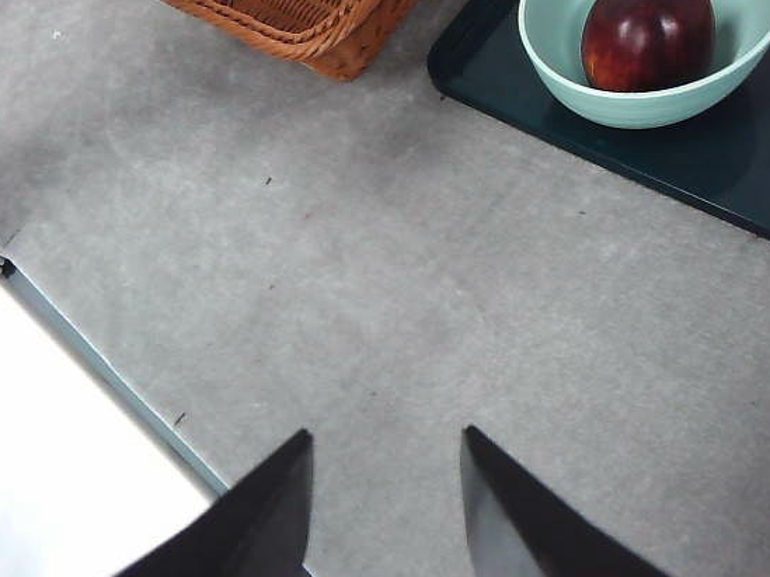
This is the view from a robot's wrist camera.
Question: To move the teal bowl at pixel <549, 47> farther from the middle of the picture, which way would it have to go, left or right?
Answer: Right.

Question: Where should a robot be, right or left of the dark maroon plum, to pull it away from the side edge of the picture it's nearest?
Answer: Left.

